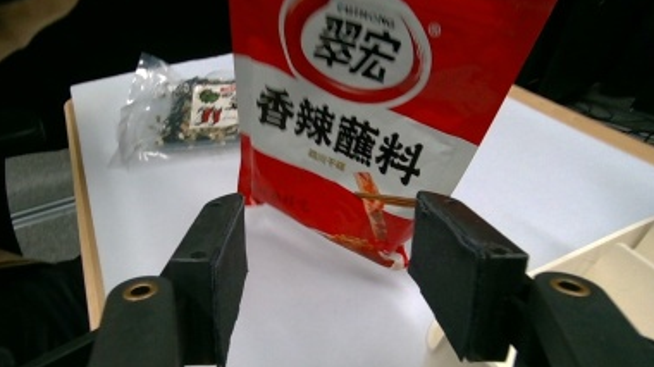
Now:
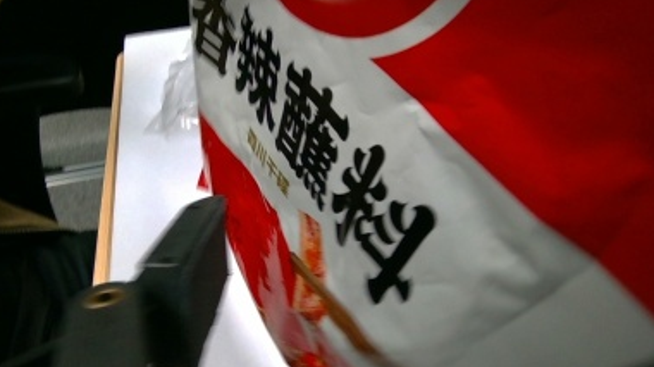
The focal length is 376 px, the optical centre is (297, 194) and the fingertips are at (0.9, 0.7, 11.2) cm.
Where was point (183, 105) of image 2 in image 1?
[138, 142]
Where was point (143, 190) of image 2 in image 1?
[115, 214]
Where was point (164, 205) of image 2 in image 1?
[136, 224]
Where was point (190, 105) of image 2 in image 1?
[144, 141]
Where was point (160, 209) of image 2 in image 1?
[132, 226]
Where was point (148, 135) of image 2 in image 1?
[111, 169]
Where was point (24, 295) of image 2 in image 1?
[23, 318]
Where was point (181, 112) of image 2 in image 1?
[138, 148]
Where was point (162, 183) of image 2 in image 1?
[129, 206]
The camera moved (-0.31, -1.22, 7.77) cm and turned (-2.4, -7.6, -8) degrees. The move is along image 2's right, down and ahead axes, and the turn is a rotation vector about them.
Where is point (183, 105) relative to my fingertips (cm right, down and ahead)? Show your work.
Match in image 1: (138, 142)
Lens distortion: small
Without the rotation = (138, 142) rotated by (2.4, 7.6, 8) degrees = (202, 111)
Parallax in x = 202 - 183 = 19 px
Pixels from centre = 202 - 297 = -95 px
Depth = (focal length × move right - pixels from centre × move ahead) / parallax = (376 × (-0.31) - (-95) × 7.77) / 19 = (-116.56 - (-738.15)) / 19 = 621.59 / 19 = 32.7 cm
Right of the camera = (x - centre x) × depth / focal length = (183 - 297) × 32.7 / 376 = -9.9 cm
Down from the camera = (y - centre y) × depth / focal length = (105 - 194) × 32.7 / 376 = -7.7 cm
Offset = (right, down, depth) - fingertips = (-9.9, -7.7, 32.7) - (0.9, 0.7, 11.2) = (-10.8, -8.4, 21.5) cm
Between the fingers? no
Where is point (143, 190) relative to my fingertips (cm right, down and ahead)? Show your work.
Match in image 1: (115, 214)
Lens distortion: small
Without the rotation = (115, 214) rotated by (2.4, 7.6, 8) degrees = (173, 177)
Parallax in x = 173 - 143 = 30 px
Pixels from centre = 173 - 297 = -124 px
Depth = (focal length × move right - pixels from centre × move ahead) / parallax = (376 × (-0.31) - (-124) × 7.77) / 30 = (-116.56 - (-963.48)) / 30 = 846.92 / 30 = 28.2 cm
Right of the camera = (x - centre x) × depth / focal length = (143 - 297) × 28.2 / 376 = -11.6 cm
Down from the camera = (y - centre y) × depth / focal length = (190 - 194) × 28.2 / 376 = -0.3 cm
Offset = (right, down, depth) - fingertips = (-11.6, -0.3, 28.2) - (0.9, 0.7, 11.2) = (-12.5, -1.0, 17.0) cm
Between the fingers? no
